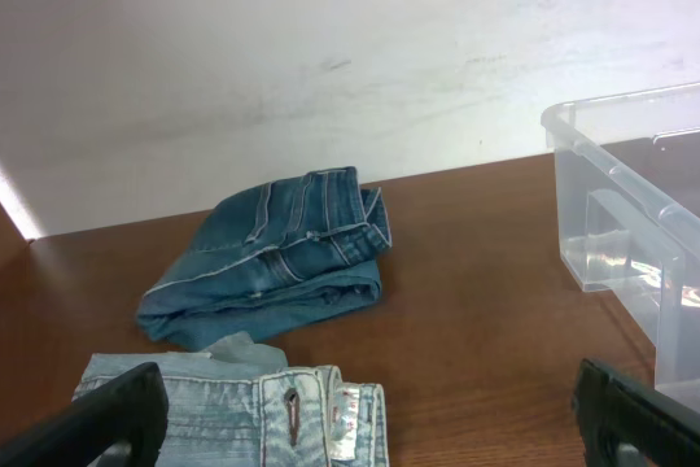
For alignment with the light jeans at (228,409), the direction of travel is left.
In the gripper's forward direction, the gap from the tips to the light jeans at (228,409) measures 11 centimetres.
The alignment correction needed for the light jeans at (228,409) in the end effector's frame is 9 centimetres left and 13 centimetres down.
